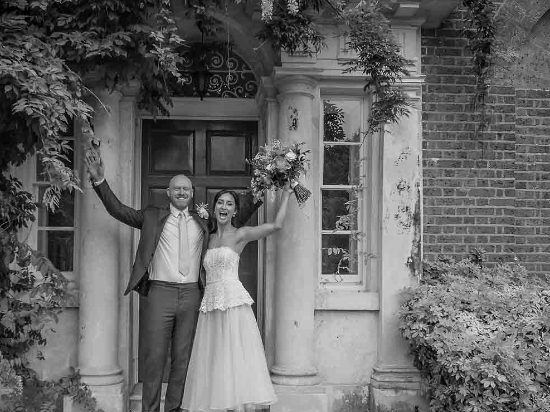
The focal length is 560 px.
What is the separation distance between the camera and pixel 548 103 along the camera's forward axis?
5.99 metres

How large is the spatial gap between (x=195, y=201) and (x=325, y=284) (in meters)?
1.49

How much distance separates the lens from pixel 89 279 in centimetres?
468

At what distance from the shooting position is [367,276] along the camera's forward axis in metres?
5.34

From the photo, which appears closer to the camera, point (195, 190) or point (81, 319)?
point (81, 319)

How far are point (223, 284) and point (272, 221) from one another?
0.70 m

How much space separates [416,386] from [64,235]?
350cm

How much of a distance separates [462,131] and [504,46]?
0.92m

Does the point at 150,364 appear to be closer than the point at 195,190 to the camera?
Yes

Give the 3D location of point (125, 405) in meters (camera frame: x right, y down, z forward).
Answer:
(-1.35, 1.79, 4.79)

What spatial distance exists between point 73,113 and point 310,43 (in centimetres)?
226

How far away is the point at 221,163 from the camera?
226 inches

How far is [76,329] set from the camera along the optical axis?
189 inches

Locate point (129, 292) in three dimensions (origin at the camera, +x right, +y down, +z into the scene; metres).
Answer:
(-1.25, 0.74, 4.64)

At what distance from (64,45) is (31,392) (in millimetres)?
2823

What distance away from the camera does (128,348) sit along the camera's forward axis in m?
5.05

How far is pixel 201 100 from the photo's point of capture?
5.71m

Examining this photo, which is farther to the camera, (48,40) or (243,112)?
(243,112)

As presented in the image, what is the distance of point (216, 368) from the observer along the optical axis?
14.5ft

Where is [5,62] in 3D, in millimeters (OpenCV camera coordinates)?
(-1882, -1000, 3827)

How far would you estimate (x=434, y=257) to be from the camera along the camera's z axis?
217 inches
